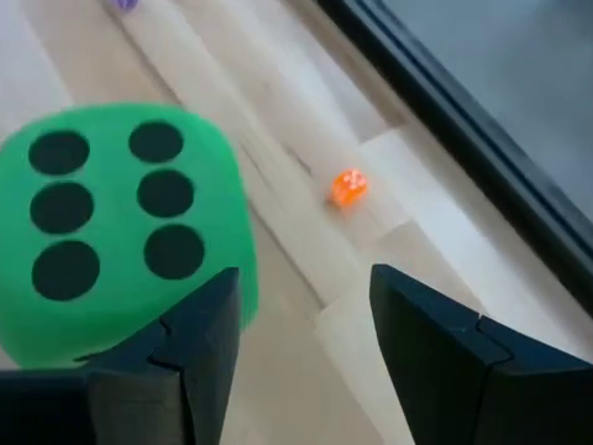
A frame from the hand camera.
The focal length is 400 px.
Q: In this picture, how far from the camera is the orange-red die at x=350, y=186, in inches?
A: 8.5 inches
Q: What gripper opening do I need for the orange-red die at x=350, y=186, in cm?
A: 2.2 centimetres
